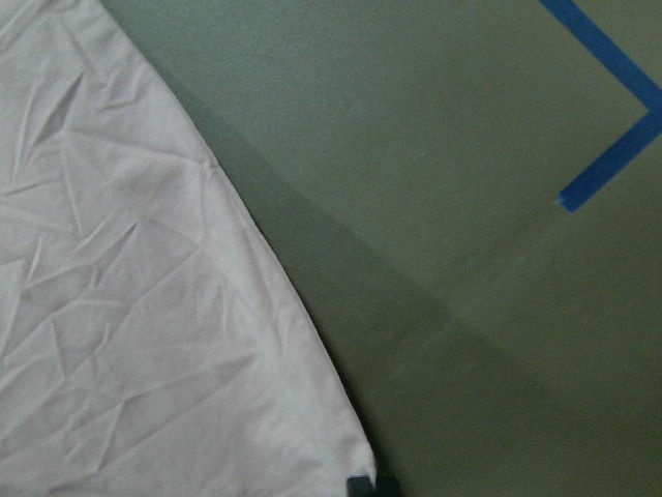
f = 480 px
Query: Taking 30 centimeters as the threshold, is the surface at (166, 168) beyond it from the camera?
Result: No
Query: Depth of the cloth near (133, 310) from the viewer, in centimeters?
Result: ~21 centimeters
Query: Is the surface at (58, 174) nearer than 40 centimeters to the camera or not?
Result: Yes
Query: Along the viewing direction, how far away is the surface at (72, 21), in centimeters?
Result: ~22 centimeters
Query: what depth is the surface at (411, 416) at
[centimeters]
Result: ~20 centimeters
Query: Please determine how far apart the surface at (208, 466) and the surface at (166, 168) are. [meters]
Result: ~0.13 meters
